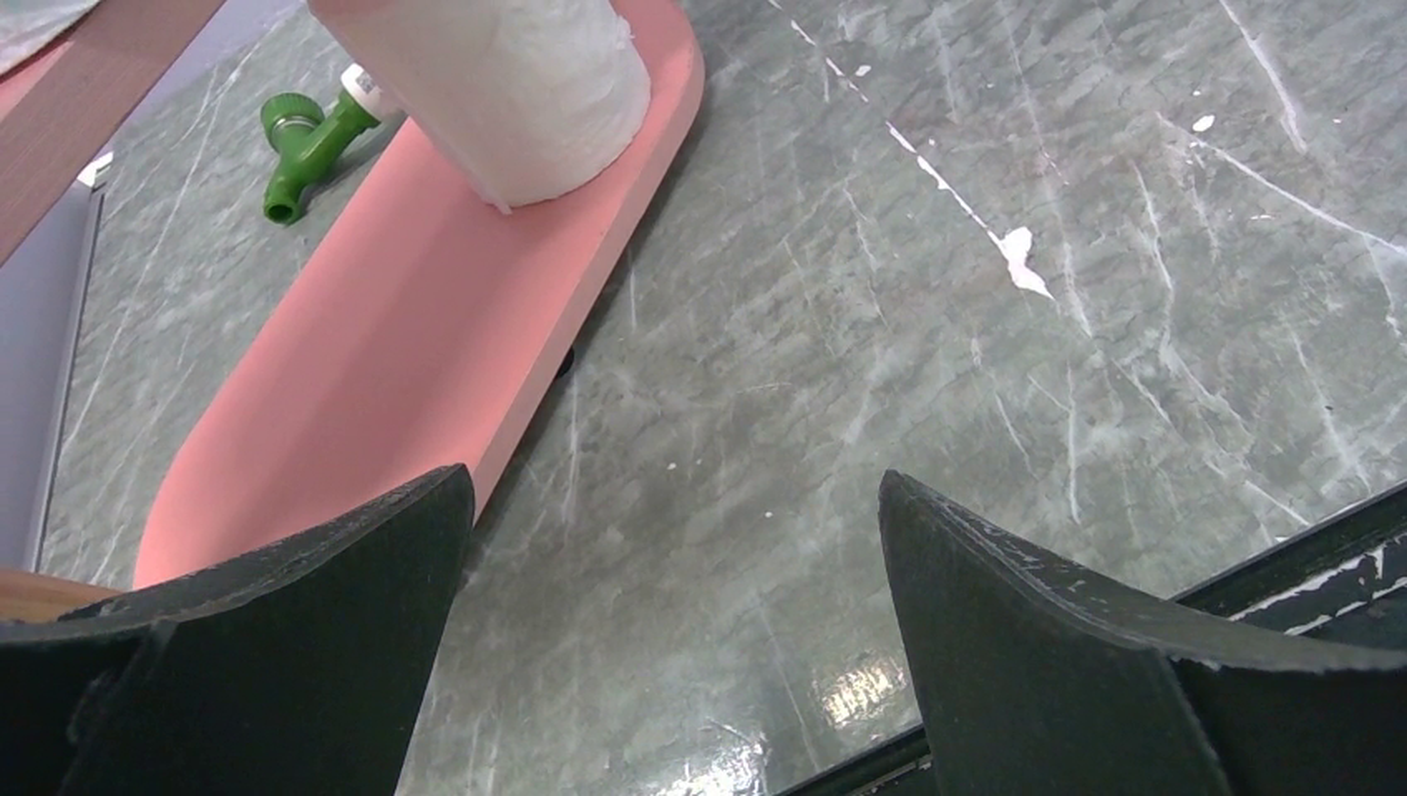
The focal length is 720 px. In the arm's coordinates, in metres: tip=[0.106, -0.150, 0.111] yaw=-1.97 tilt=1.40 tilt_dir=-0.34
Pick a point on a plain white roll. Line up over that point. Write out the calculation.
Plain white roll: pixel (515, 75)
Spot straight below the gripper: (785, 603)
Error right in the image ~ -0.080 m
Error up in the image ~ 0.193 m
Image right, in the arm's axes = (cos(yaw), sin(yaw)) = (cos(-1.97), sin(-1.97)) = (-0.389, -0.921)
Image up, in the arm's axes = (-sin(yaw), cos(yaw)) = (0.921, -0.389)
Move = error right * image right + error up * image up = -0.080 * (-0.389, -0.921) + 0.193 * (0.921, -0.389) = (0.209, -0.001) m
Target = tip + move = (0.106, -0.150) + (0.209, -0.001) = (0.315, -0.151) m
Length of the move = sqrt(0.209**2 + (-0.001)**2) = 0.209 m
Already lined up (within 0.02 m)? 0.209 >= 0.02, so no
